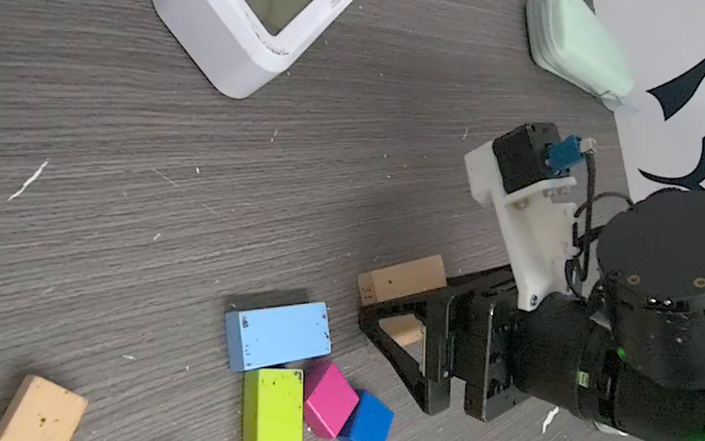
Could you tell me how far apart the spot at (496, 332) and the spot at (175, 426) really are (mm)?

About 168 mm apart.

How far is the spot at (353, 117) from where the picture was taken (mm)?

Somewhere near 402 mm.

Say which is nearer to the lens: the spot at (175, 426) or the spot at (571, 67).

The spot at (175, 426) is closer.

I want the one farther from the camera, the spot at (3, 20) or the spot at (496, 332).

The spot at (496, 332) is farther.

what is distance between the spot at (353, 117) and the spot at (571, 67)
In mm, please.

About 311 mm apart.

